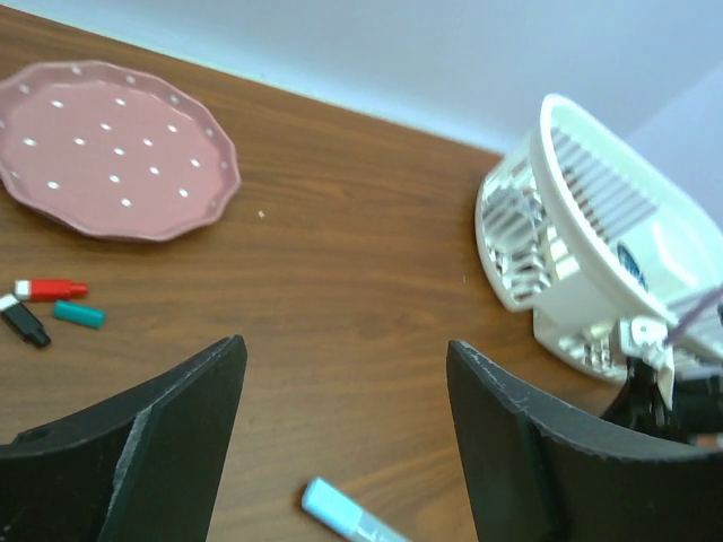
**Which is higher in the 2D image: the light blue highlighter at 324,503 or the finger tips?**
the finger tips

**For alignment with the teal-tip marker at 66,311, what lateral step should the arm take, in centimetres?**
20 cm left

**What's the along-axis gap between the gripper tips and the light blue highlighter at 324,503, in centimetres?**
1 cm

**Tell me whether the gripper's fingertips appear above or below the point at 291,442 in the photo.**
above

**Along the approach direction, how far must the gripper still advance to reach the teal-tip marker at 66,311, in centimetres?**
10 cm

